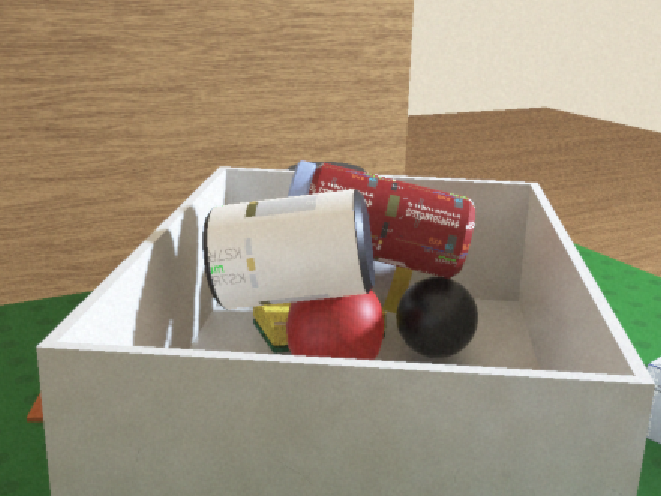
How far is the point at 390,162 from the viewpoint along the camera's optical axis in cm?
129.3

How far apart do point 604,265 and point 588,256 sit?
32 mm

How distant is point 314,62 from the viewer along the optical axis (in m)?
1.18

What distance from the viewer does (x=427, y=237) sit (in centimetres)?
62.8

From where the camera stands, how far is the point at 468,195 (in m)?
0.77

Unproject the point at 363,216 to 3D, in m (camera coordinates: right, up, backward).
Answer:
(0.023, 0.022, -0.567)

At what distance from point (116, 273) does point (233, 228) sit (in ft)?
0.29

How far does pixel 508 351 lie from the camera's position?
2.256ft

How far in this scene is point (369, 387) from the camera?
401mm

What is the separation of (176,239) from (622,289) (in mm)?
472

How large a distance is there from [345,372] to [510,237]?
415 mm

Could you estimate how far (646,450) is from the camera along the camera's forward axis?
55.1 cm

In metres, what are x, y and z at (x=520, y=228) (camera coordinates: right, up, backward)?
(0.180, 0.018, -0.771)

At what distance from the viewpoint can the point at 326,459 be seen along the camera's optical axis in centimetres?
41.6

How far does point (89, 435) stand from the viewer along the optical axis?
425mm

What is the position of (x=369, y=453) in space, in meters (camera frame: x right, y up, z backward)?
(0.020, -0.103, -0.413)
